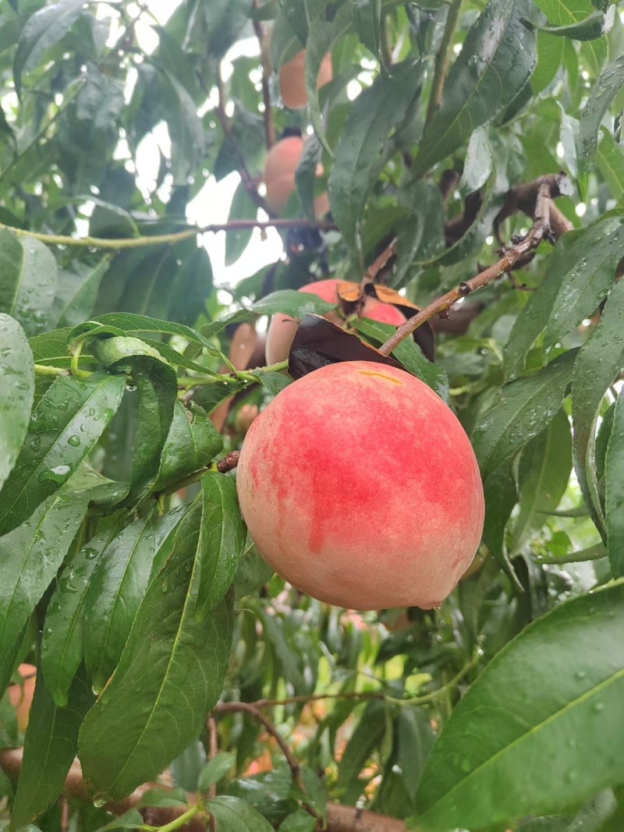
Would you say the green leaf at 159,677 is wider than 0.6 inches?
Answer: yes
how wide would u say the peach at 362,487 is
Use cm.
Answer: 7.4 centimeters
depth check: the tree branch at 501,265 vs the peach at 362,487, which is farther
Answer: the tree branch
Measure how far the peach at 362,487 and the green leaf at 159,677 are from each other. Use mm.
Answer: 93 millimeters
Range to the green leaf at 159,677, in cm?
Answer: 30.3 centimeters
